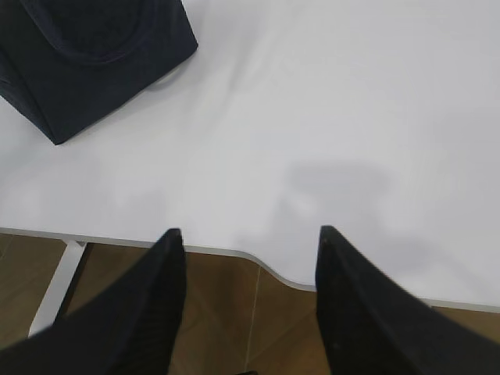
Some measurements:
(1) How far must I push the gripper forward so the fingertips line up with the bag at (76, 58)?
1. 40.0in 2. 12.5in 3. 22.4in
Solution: 2
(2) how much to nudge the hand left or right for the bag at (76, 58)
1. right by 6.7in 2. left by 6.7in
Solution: 2
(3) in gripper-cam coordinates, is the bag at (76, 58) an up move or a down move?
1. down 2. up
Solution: 2
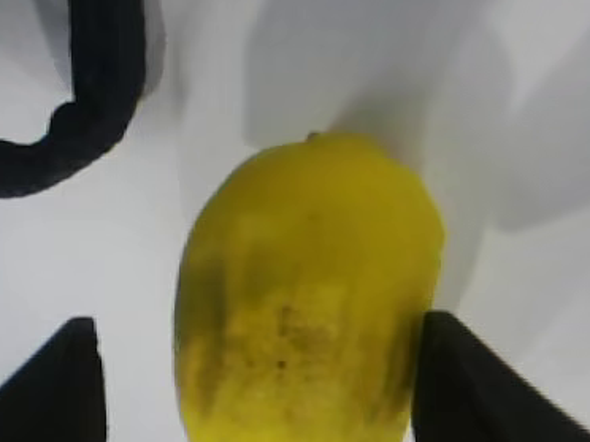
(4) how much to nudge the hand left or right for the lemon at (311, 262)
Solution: Right by 0.4in.
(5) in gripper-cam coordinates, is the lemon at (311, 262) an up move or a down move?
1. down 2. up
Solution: 2
